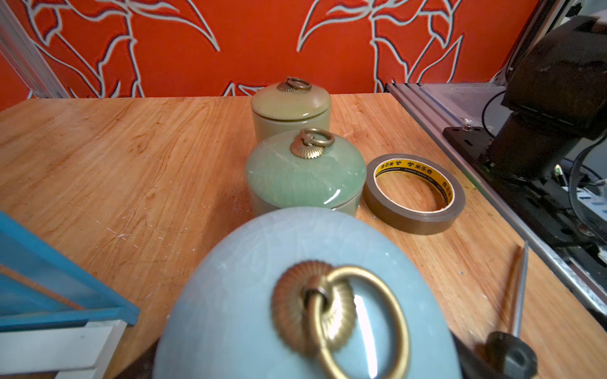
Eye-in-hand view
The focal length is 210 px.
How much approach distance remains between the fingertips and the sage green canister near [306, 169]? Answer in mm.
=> About 52 mm
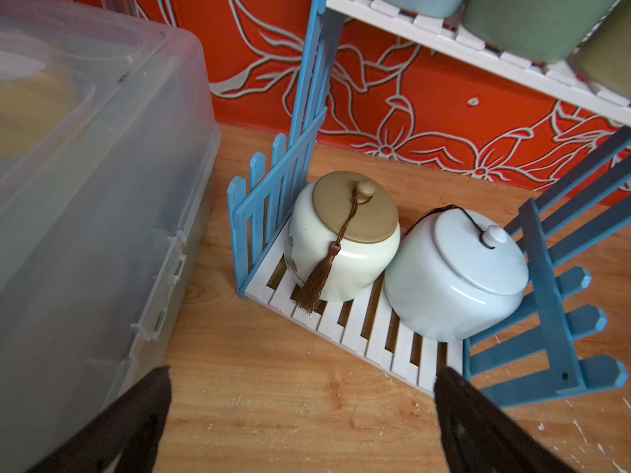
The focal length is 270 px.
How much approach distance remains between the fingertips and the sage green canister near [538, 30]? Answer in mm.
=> About 137 mm
